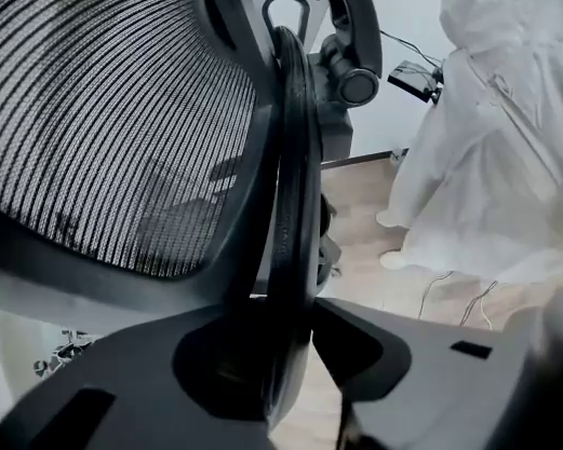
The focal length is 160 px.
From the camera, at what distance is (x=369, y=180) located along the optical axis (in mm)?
1002

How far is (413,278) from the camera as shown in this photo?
2.472 ft

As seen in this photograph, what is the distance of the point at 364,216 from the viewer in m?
0.96

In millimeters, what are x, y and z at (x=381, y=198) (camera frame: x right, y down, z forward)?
(650, -176, 941)

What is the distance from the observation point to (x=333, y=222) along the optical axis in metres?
1.04

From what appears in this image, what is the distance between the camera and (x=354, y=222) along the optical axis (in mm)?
978

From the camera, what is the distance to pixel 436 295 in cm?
67.0

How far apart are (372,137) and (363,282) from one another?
0.90 meters

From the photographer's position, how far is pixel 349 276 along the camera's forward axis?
2.992 feet

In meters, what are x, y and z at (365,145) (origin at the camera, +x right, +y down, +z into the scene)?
(0.546, -0.526, 0.923)

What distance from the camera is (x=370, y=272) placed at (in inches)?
34.23

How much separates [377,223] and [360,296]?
0.46 m

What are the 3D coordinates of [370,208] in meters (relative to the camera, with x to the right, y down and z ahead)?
(0.568, -0.104, 0.958)

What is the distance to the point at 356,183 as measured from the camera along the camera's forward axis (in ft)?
3.40

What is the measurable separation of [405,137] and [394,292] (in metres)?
0.96

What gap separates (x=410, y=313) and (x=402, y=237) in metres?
0.45

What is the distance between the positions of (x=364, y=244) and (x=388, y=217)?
0.22 meters

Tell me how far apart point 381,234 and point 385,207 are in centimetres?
17.8
